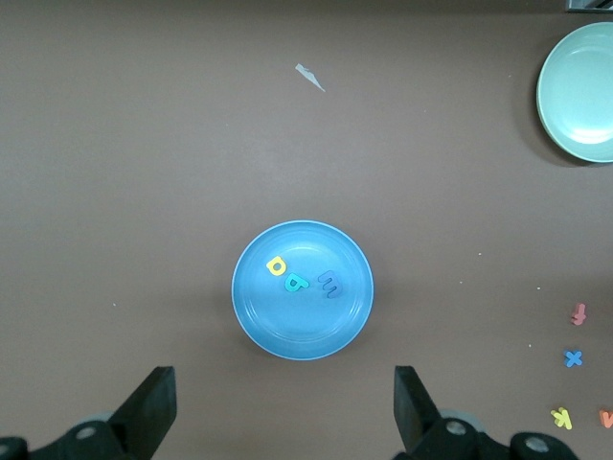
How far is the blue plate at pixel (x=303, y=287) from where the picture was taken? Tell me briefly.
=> The depth of the blue plate at pixel (x=303, y=287) is 535 mm.
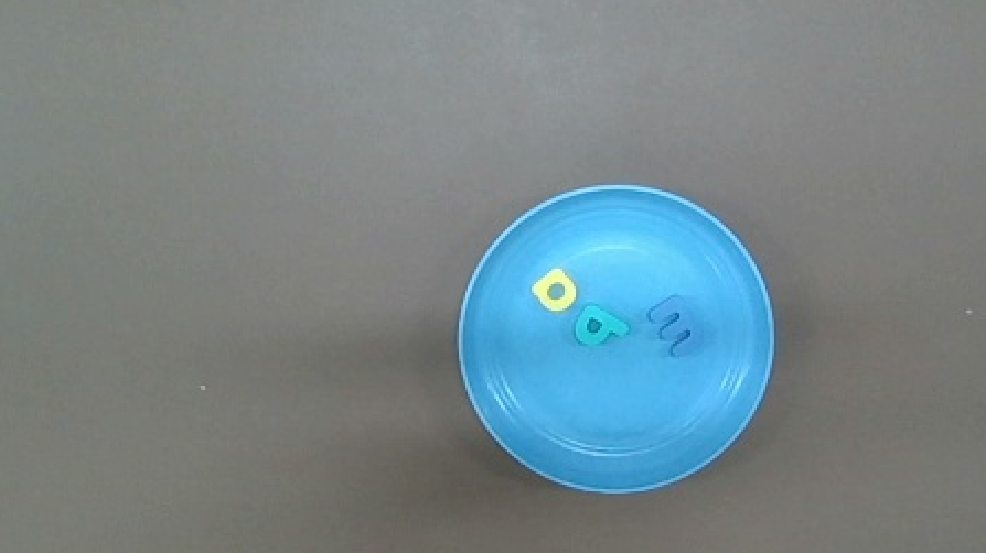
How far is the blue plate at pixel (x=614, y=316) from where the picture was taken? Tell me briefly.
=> The depth of the blue plate at pixel (x=614, y=316) is 548 mm.
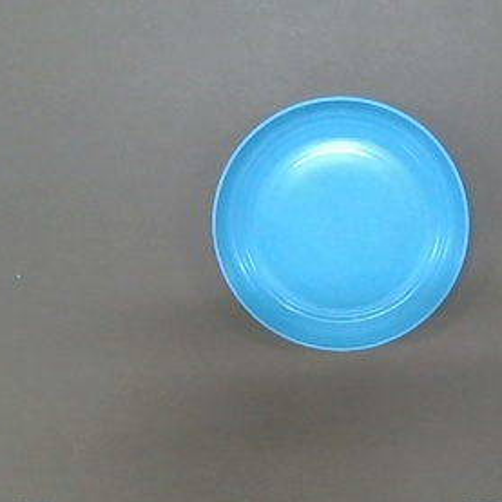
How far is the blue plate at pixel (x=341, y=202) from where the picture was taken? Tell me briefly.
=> The depth of the blue plate at pixel (x=341, y=202) is 557 mm.
